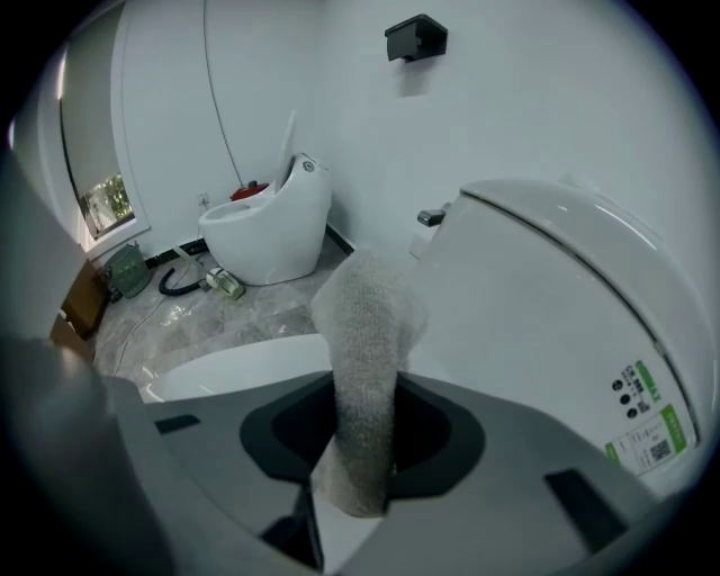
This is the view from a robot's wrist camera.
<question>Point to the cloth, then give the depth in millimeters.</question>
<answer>(362, 349), 68mm</answer>
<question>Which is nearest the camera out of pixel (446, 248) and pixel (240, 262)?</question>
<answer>In this photo, of pixel (446, 248) and pixel (240, 262), the one closer to the camera is pixel (446, 248).</answer>
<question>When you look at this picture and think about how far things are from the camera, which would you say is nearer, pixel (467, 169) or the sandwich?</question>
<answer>I don't see the sandwich anywhere in the frame.</answer>
